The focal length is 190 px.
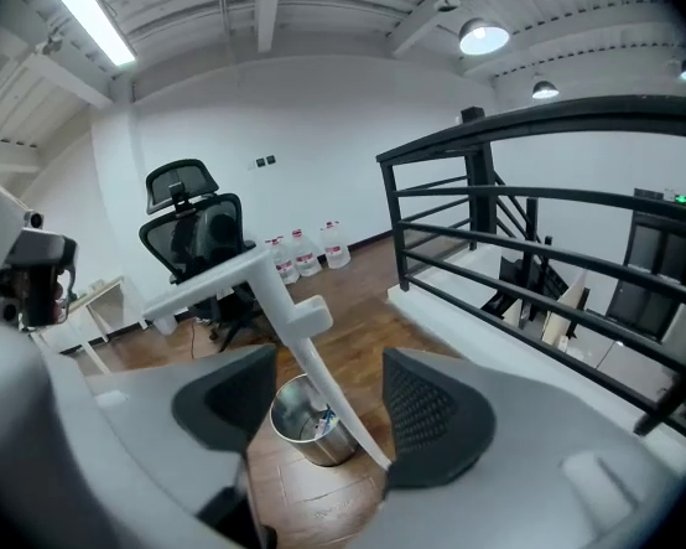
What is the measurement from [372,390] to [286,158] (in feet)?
7.489

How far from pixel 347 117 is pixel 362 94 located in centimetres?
42.8

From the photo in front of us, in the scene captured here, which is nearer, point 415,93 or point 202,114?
point 202,114

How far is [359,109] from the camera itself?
1.900 meters

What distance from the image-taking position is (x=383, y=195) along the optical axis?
8.098 feet

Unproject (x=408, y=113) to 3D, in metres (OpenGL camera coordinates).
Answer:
(1.014, 2.355, -2.136)

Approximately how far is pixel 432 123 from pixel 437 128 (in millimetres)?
133

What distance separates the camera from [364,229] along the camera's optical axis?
255.2 centimetres

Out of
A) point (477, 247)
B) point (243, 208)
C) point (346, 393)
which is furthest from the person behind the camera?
point (243, 208)

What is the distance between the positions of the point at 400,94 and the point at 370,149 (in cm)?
108.4

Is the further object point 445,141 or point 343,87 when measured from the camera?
point 343,87

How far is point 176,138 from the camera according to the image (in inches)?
49.64

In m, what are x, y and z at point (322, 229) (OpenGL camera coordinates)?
(-0.235, 0.514, -2.100)

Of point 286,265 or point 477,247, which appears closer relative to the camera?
point 477,247

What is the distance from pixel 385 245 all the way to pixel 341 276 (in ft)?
2.823

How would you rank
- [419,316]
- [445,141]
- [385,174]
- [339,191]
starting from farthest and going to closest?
[339,191]
[419,316]
[385,174]
[445,141]

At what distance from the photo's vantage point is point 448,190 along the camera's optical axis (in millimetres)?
670

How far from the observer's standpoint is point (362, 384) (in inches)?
33.68

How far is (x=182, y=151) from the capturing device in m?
1.357

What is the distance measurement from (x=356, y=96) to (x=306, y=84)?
2.170ft

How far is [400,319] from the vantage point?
120.6 cm

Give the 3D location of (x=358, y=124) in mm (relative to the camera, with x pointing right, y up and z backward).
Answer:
(229, 1919, -1975)

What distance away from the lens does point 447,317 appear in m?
0.994
